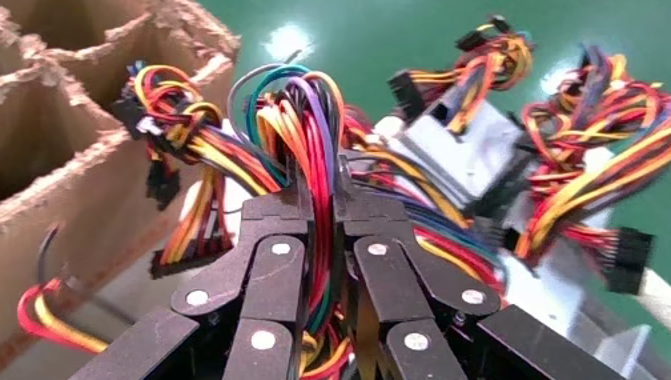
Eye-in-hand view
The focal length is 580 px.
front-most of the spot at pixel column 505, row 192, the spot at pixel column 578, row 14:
The spot at pixel column 505, row 192.
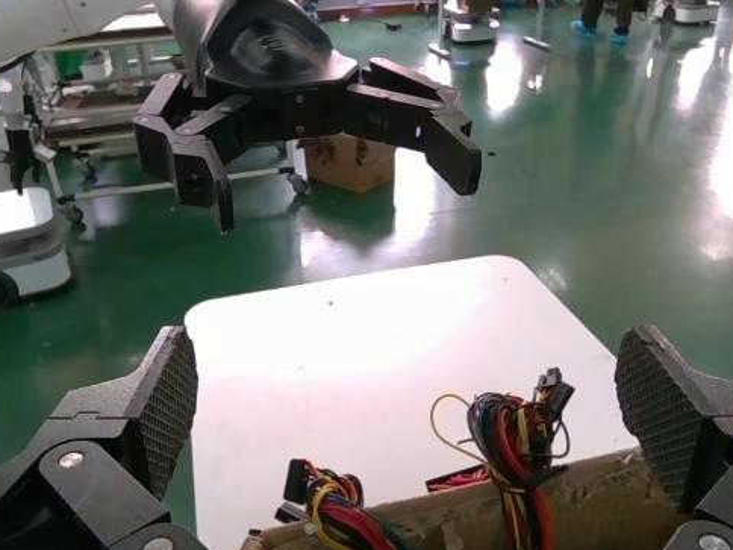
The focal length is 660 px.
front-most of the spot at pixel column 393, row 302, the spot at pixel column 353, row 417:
The spot at pixel column 353, row 417.
